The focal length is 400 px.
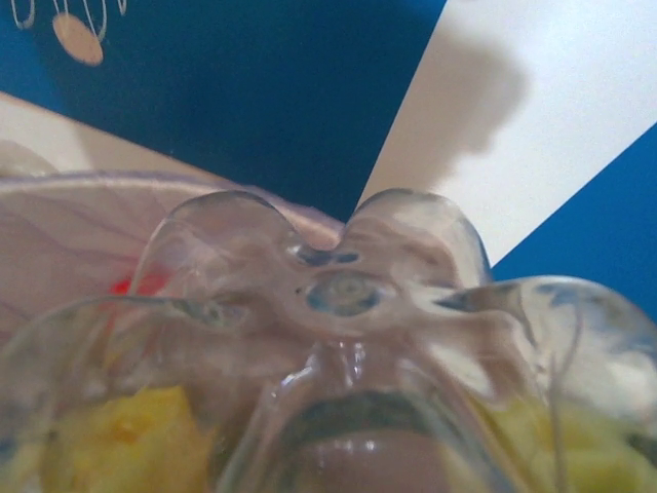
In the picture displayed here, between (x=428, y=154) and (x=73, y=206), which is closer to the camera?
(x=73, y=206)

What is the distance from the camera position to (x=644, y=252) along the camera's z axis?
276 millimetres

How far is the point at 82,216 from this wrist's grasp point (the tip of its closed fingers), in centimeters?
9.9

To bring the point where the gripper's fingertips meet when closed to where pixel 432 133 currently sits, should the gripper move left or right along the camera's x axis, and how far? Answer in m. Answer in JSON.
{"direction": "right", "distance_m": 0.066}

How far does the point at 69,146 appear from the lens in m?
0.384

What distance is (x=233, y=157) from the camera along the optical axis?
1.073 ft

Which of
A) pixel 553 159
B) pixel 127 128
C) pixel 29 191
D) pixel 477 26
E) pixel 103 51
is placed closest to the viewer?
pixel 29 191

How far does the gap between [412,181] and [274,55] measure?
0.125 m

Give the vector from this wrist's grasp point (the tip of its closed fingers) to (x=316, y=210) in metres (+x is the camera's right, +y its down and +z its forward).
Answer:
(-0.010, -0.065, 0.254)

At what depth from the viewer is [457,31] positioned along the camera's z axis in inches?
8.00

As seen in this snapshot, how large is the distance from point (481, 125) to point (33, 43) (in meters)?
0.325

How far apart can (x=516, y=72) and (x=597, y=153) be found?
72mm

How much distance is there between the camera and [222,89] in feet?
0.906

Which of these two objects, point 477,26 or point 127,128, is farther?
point 127,128

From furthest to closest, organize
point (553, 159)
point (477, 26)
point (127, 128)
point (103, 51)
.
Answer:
point (127, 128)
point (103, 51)
point (553, 159)
point (477, 26)

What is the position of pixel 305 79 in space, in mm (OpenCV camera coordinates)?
(-13, -104, 251)

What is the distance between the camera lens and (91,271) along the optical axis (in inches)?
5.78

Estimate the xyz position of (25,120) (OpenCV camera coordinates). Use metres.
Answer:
(-0.281, -0.117, 0.373)

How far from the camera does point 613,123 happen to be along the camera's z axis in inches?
8.48

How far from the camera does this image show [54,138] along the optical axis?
38.0cm

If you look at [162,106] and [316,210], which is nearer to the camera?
[162,106]

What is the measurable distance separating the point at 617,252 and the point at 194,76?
0.320m

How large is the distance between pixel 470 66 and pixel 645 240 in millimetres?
174

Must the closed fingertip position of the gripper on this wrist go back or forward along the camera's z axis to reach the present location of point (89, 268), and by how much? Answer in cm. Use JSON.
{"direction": "forward", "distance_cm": 5.1}

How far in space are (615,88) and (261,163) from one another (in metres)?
0.232

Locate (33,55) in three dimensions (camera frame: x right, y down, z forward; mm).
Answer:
(-224, -146, 306)

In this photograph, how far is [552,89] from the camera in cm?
21.1
